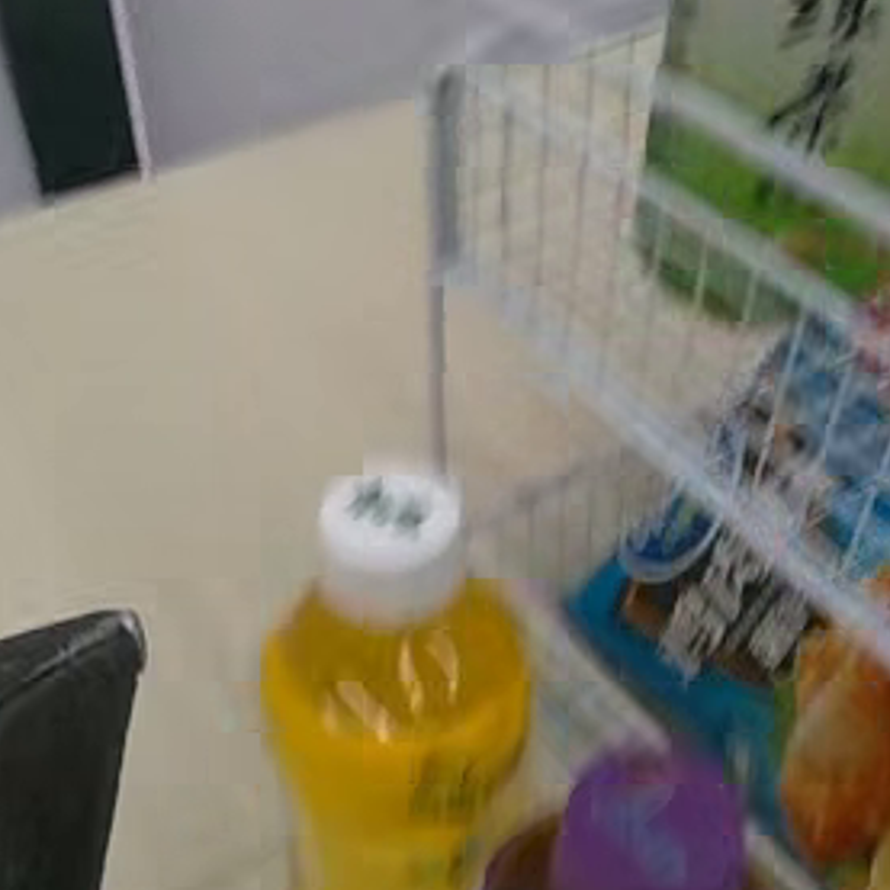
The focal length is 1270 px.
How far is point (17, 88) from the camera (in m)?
0.719
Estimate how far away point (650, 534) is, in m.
0.367
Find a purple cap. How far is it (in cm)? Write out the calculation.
Location: (647, 862)
Edge pixels: (554, 853), (743, 853)
Span in pixels = 743 - 554 = 189 px
Real span ≈ 3.0 cm
Distance = focal length × real span / span in pixels = 1270 × 3.0 / 189 = 20.2 cm
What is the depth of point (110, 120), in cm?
75.9
